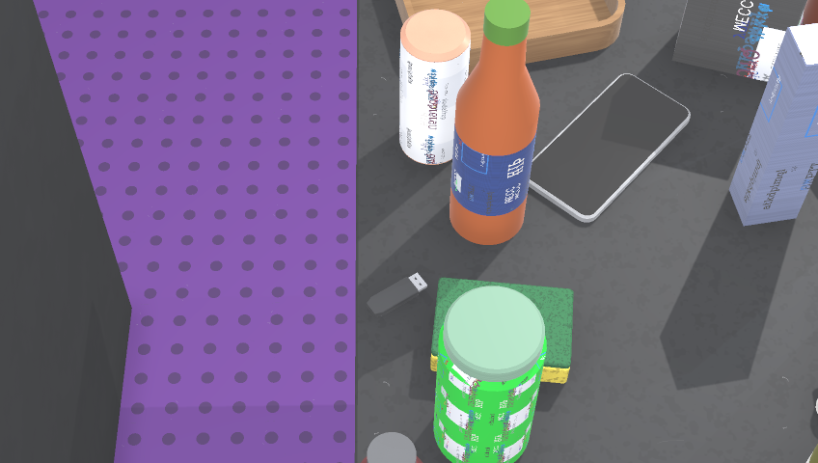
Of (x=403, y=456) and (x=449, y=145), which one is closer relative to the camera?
(x=403, y=456)

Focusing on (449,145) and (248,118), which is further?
(248,118)

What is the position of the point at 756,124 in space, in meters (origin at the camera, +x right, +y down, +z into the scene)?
(0.262, -0.080, 0.982)

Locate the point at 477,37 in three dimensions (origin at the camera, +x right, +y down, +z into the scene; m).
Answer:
(0.060, -0.171, 1.148)

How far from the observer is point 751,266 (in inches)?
40.10

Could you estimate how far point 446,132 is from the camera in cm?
103.5

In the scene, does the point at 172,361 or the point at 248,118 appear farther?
the point at 248,118

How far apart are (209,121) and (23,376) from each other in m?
0.847

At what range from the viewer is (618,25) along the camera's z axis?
3.728ft

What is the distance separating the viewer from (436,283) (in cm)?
100.7

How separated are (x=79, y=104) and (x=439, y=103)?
1268mm

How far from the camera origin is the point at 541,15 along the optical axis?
3.816 feet

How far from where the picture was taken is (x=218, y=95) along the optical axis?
2.147 m

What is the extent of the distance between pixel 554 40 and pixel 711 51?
134 millimetres

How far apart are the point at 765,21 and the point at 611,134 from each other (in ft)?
0.511

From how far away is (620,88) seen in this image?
110.9cm

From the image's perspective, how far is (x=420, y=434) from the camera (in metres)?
0.935
